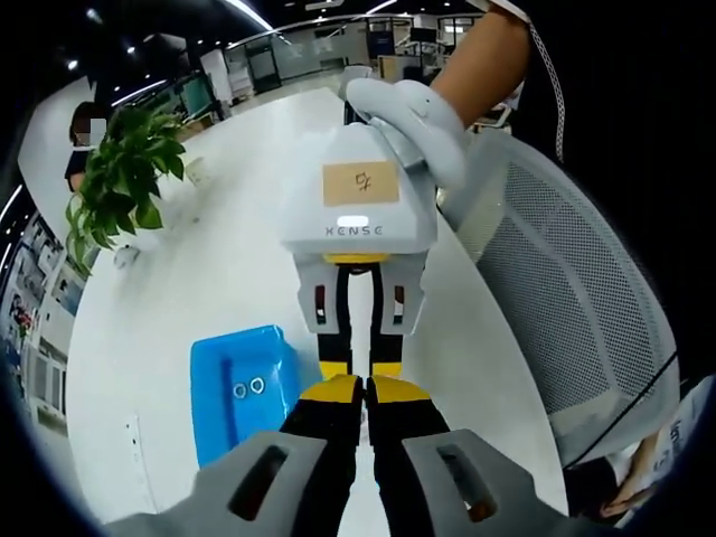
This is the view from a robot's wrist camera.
Can you tell how far pixel [467, 406] is from the camera?
Options: 19.8 centimetres | 13.7 centimetres | 6.6 centimetres | 9.5 centimetres
Answer: 19.8 centimetres
How far does pixel [188, 344] lie from the point of view of this shot?
Options: 26.9 centimetres | 15.4 centimetres
Answer: 26.9 centimetres
How much distance separates the camera from pixel [178, 243]?
Options: 19.9 centimetres | 41.0 centimetres
Answer: 41.0 centimetres
Checking: how far is pixel [507, 410] from pixel [188, 344]?
Options: 42.4 centimetres | 22.6 centimetres | 6.4 centimetres | 12.1 centimetres
Answer: 42.4 centimetres
Where along the depth axis is pixel [220, 175], counting from the camera?
Options: 34.6 centimetres | 56.7 centimetres
Answer: 56.7 centimetres
is pixel [507, 410] nearer to camera compared to pixel [219, 185]
Options: Yes | No
Answer: Yes
